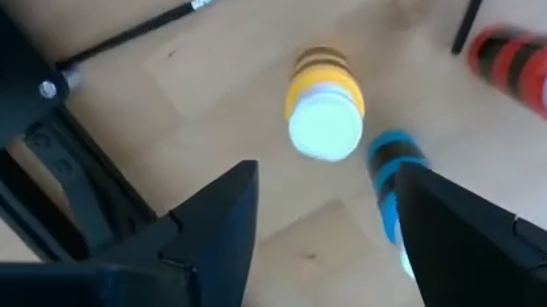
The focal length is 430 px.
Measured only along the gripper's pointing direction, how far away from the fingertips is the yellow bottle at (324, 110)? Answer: Something like 52 mm.
